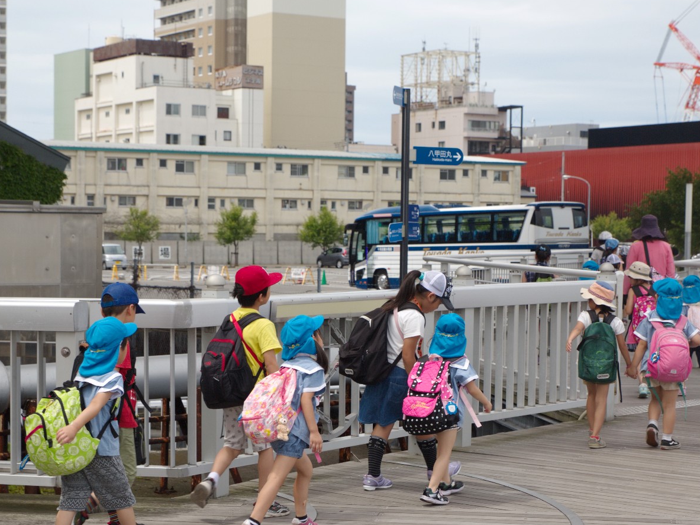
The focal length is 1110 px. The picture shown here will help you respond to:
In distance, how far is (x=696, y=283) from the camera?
1092cm

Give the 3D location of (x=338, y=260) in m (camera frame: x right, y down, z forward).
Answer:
(-0.81, -0.11, 74.80)

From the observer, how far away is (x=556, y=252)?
48867mm

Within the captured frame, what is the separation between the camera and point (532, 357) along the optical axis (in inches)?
420

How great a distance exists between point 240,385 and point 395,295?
6.32 feet

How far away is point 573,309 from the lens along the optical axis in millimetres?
11400

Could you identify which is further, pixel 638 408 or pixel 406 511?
pixel 638 408

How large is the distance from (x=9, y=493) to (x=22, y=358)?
99 centimetres

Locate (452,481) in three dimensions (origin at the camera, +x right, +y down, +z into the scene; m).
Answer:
(0.73, 1.55, 7.86)

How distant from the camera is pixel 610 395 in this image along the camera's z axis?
40.2ft

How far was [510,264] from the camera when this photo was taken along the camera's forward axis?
15893mm

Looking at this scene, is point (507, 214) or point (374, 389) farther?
point (507, 214)

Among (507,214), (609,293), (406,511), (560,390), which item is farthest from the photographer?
(507,214)

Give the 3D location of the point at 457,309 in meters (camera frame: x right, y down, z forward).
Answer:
(0.92, 0.41, 9.67)

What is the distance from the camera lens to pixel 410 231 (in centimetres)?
4885

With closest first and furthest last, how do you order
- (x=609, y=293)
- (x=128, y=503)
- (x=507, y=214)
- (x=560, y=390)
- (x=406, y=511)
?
(x=128, y=503)
(x=406, y=511)
(x=609, y=293)
(x=560, y=390)
(x=507, y=214)

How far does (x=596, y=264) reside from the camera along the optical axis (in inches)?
739

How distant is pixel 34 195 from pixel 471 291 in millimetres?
30678

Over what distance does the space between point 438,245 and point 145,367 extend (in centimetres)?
4238

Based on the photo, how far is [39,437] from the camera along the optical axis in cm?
547

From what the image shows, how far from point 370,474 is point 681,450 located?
3353 millimetres

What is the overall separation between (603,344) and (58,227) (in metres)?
22.2

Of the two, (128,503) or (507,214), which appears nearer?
(128,503)
